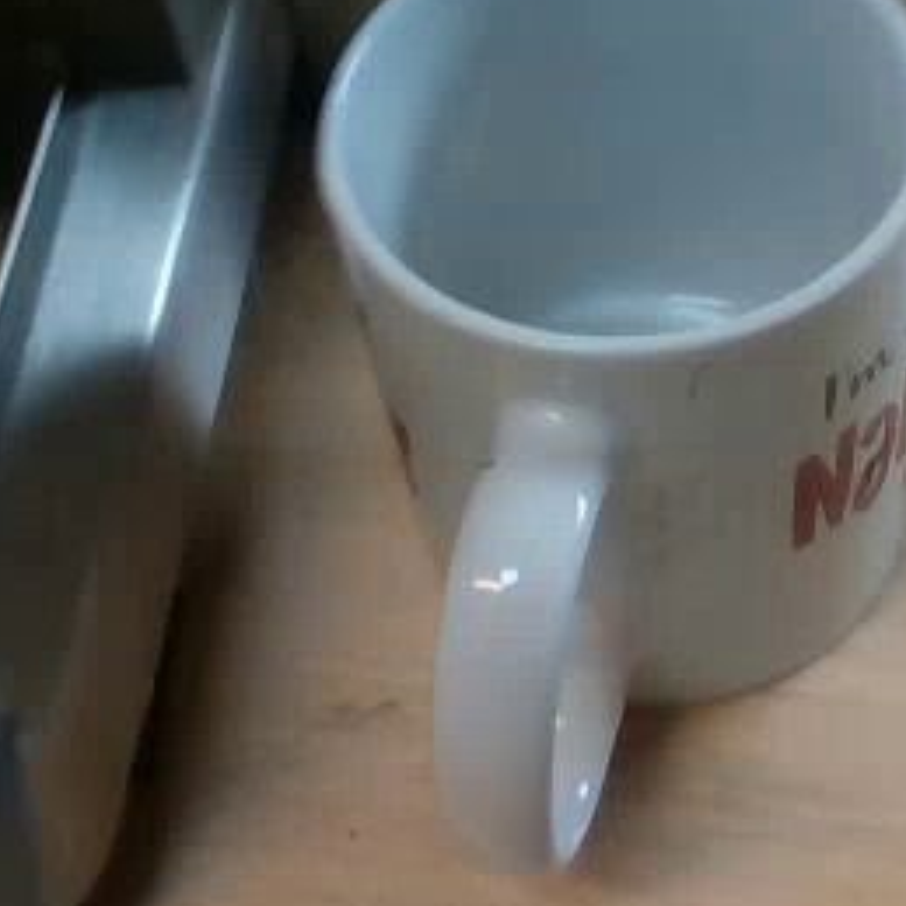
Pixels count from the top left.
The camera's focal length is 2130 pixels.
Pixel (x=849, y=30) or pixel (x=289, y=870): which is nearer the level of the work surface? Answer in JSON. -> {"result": "pixel (x=289, y=870)"}
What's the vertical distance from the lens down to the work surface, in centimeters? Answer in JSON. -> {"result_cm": 29.6}
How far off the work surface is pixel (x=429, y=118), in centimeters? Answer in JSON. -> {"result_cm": 8.0}
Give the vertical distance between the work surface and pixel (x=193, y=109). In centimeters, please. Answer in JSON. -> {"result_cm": 5.2}
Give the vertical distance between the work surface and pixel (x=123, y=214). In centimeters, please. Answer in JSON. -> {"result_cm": 5.3}
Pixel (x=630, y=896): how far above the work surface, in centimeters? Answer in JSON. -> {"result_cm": 0.0}
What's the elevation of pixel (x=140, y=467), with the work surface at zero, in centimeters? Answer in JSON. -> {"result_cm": 4.6}
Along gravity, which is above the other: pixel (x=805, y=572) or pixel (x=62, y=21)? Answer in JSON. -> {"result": "pixel (x=62, y=21)"}
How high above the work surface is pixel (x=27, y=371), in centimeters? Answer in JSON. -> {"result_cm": 5.5}
